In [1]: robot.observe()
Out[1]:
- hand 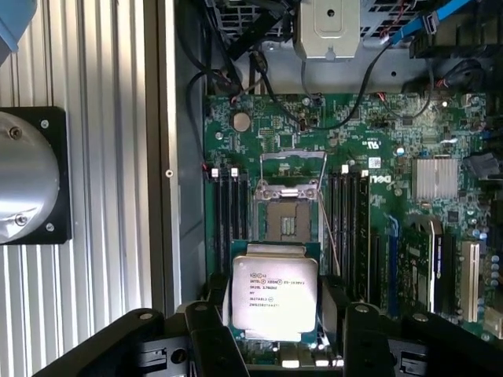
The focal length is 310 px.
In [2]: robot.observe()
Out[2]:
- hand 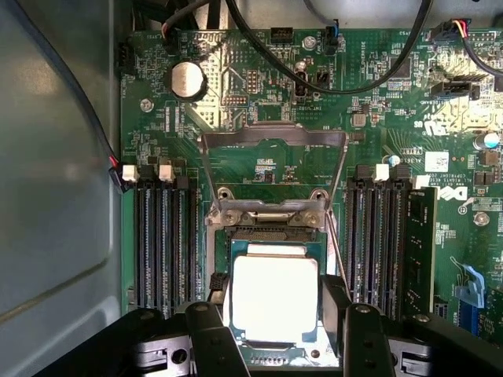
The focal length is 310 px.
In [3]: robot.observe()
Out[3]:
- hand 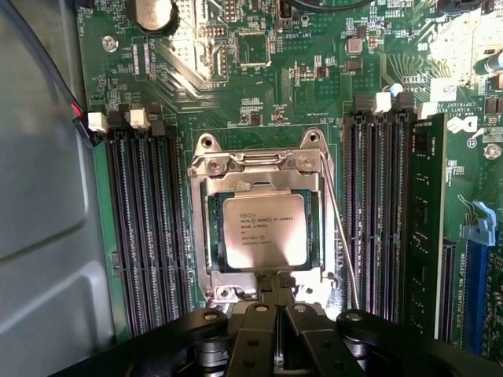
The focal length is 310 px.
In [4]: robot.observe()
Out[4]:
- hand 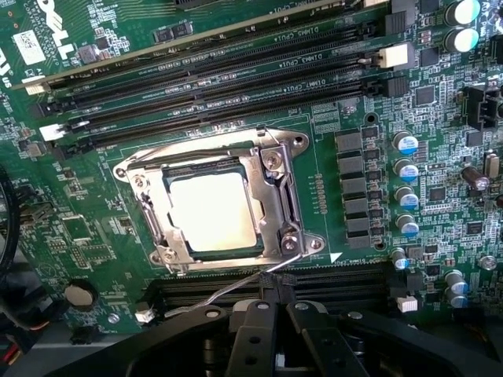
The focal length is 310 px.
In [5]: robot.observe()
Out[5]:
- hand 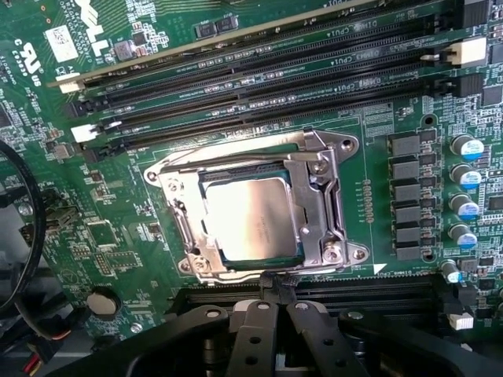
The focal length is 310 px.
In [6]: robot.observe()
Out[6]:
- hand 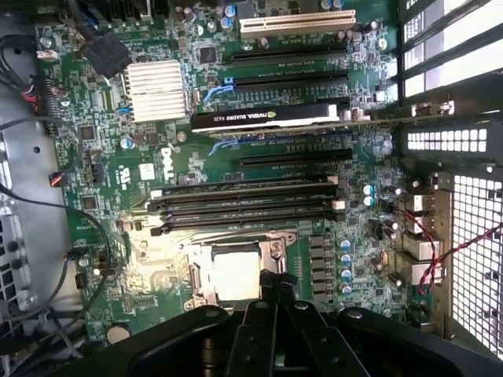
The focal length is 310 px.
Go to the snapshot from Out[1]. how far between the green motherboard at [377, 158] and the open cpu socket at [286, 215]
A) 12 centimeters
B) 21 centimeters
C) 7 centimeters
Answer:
A
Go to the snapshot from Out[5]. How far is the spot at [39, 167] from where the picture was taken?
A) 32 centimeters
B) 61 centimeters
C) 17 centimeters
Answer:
C
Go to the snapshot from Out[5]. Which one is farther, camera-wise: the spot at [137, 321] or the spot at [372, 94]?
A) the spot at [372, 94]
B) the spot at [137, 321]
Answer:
B
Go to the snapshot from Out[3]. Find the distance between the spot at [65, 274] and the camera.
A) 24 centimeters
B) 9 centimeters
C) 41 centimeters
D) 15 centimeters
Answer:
D
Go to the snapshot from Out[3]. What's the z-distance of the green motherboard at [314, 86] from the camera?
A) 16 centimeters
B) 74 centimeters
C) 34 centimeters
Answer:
A
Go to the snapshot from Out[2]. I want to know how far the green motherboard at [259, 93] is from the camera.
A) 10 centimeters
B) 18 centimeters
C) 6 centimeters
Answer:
B
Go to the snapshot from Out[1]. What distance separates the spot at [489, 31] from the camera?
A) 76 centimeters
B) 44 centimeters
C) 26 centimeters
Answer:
C
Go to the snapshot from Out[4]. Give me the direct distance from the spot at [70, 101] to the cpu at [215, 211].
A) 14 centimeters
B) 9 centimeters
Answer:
B
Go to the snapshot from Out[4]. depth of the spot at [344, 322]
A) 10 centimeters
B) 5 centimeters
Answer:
A
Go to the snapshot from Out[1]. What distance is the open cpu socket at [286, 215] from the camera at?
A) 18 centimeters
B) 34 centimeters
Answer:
B
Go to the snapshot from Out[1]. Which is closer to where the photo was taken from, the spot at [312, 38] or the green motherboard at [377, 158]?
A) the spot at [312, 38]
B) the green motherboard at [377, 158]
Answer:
A
